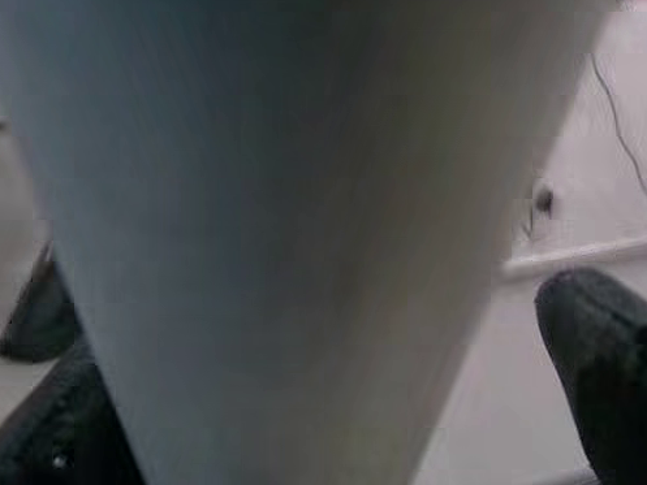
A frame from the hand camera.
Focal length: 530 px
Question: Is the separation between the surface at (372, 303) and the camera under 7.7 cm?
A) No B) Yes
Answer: B) Yes

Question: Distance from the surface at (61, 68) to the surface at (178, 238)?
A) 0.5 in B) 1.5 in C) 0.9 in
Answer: A) 0.5 in

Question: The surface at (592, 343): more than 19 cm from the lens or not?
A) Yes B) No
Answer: B) No

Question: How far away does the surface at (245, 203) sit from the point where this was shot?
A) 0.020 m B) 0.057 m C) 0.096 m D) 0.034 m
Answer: D) 0.034 m

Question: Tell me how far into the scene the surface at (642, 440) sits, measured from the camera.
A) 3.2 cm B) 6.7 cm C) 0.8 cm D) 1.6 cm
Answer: B) 6.7 cm

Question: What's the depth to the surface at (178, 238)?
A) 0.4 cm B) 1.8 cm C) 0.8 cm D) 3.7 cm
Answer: D) 3.7 cm

